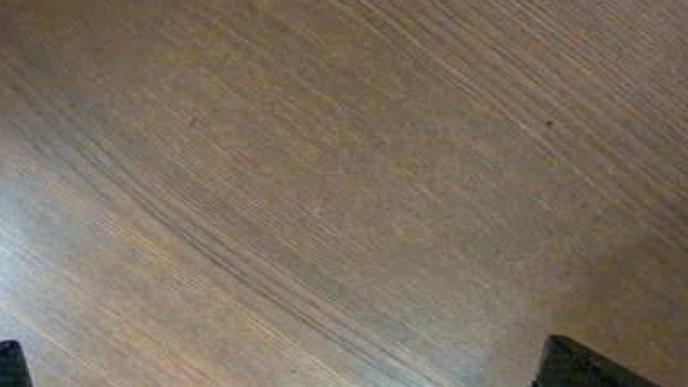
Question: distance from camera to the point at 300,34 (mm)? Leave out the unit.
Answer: 288

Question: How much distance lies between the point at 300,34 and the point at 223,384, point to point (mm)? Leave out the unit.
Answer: 218

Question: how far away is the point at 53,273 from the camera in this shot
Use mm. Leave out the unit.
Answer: 311

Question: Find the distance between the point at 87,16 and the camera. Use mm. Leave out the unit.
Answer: 284

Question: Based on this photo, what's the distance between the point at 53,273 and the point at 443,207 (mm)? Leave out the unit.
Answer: 242

